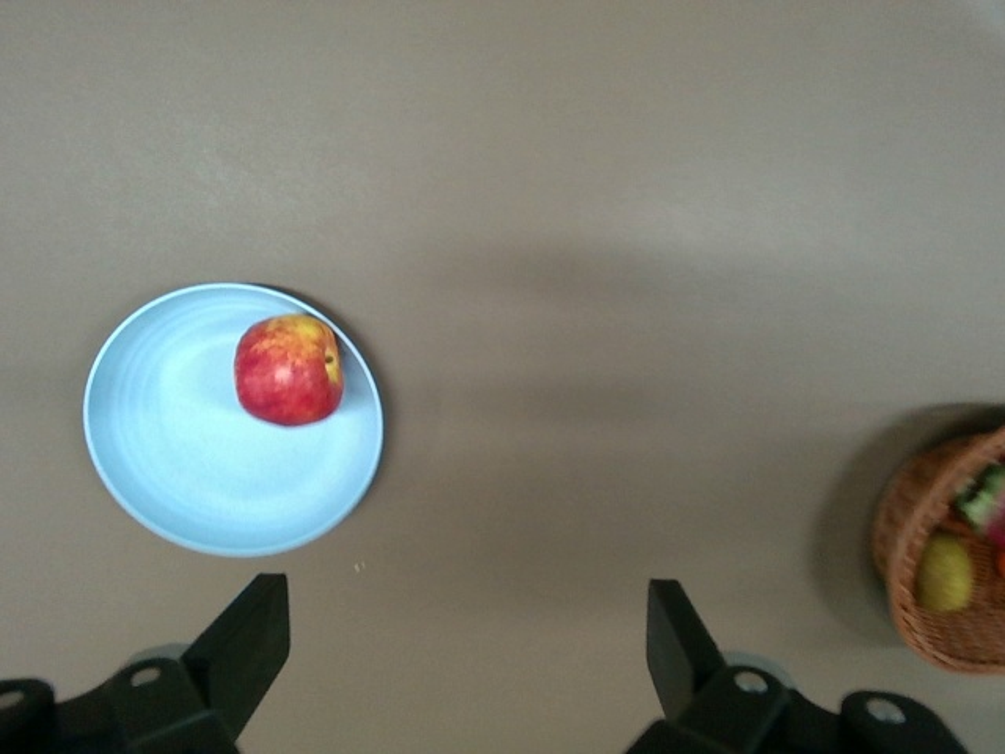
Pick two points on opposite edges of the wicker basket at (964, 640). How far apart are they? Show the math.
Actual size ≈ 20.0 cm
Edge pixels: (938, 446), (938, 665)
Size in the image = 665 - 446 = 219 px
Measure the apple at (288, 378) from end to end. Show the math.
Actual size ≈ 6.9 cm
Edge pixels: (288, 314), (288, 424)
Size in the image = 424 - 314 = 110 px
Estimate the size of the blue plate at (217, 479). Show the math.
Actual size ≈ 19.8 cm
Edge pixels: (84, 419), (382, 419)
Size in the image = 382 - 84 = 298 px
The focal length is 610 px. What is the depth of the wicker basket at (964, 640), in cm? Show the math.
Distance = focal length · actual size / size in the image = 610 · 20.0 / 219 = 55.7 cm
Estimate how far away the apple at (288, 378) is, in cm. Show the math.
Distance = focal length · actual size / size in the image = 610 · 6.9 / 110 = 38.3 cm
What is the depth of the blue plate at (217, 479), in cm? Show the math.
Distance = focal length · actual size / size in the image = 610 · 19.8 / 298 = 40.5 cm
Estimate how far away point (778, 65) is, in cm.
44.9
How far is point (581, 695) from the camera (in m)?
0.55
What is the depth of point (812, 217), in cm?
48.1
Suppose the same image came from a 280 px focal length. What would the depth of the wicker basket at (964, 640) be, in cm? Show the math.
Distance = focal length · actual size / size in the image = 280 · 20.0 / 219 = 25.6 cm
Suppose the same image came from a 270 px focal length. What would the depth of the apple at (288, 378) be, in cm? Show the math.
Distance = focal length · actual size / size in the image = 270 · 6.9 / 110 = 16.9 cm
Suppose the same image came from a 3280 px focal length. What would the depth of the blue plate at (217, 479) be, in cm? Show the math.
Distance = focal length · actual size / size in the image = 3280 · 19.8 / 298 = 217.9 cm
